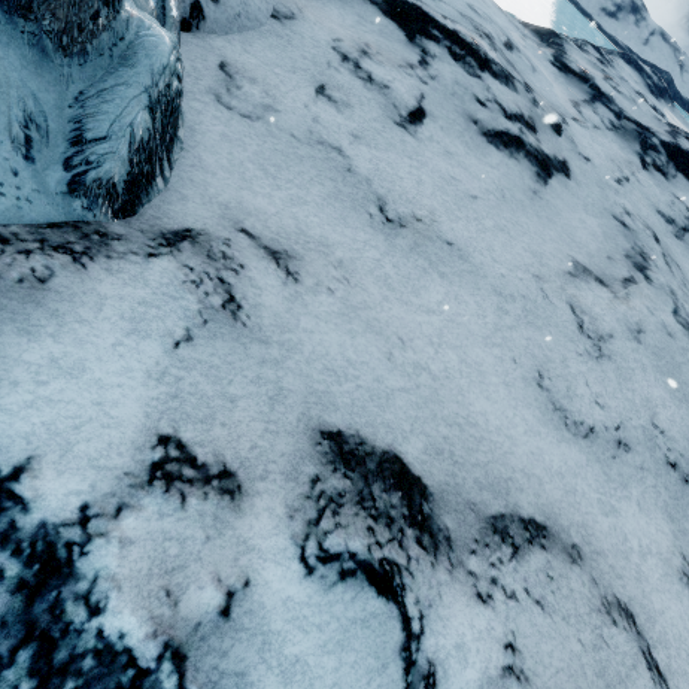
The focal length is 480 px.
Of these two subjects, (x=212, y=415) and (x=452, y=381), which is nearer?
(x=212, y=415)

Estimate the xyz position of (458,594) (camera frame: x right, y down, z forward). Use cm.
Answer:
(70, 153, 305)

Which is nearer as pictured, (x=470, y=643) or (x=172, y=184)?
(x=470, y=643)

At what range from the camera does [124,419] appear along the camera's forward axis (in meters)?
2.51

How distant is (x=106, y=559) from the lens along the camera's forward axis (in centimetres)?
217

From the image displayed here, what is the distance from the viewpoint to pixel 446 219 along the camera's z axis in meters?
5.73

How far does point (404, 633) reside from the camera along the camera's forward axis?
272cm

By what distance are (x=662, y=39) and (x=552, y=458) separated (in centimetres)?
4844

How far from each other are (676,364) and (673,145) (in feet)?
33.8

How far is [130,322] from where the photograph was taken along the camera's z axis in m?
2.81

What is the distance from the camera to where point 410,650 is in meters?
2.70

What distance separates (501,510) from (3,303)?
11.7 ft

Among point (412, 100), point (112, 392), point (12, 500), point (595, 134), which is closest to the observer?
point (12, 500)

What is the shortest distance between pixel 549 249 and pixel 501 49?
275 inches

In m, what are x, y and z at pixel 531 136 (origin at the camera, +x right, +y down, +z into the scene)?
(3.48, -3.89, 8.65)

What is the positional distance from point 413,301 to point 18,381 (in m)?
3.31

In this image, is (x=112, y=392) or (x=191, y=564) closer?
(x=191, y=564)

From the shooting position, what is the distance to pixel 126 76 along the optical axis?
3.11m

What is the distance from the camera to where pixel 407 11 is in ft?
27.0

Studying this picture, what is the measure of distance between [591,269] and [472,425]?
14.8ft

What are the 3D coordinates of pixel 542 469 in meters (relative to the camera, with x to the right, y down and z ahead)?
(1.78, 1.11, 4.39)

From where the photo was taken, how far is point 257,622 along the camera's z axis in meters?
2.37

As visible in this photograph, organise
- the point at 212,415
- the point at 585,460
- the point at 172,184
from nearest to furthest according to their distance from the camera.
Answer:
the point at 212,415
the point at 172,184
the point at 585,460
